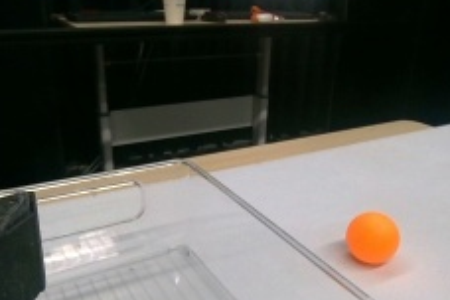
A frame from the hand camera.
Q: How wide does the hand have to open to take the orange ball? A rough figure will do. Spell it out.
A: four centimetres
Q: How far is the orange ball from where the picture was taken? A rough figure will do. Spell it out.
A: thirty-three centimetres
